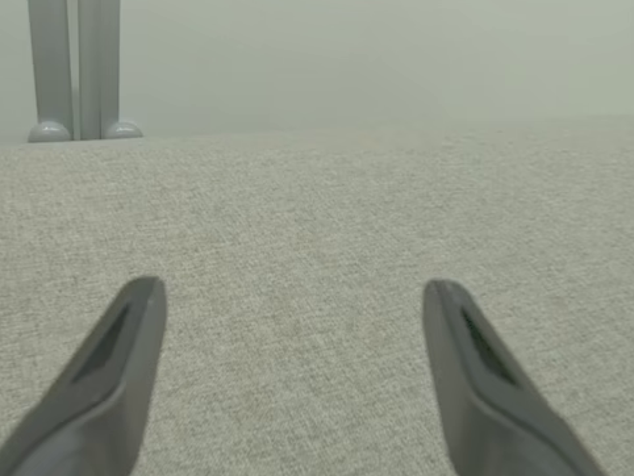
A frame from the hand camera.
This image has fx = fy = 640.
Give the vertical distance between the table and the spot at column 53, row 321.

0.0 cm

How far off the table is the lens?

14.9 cm

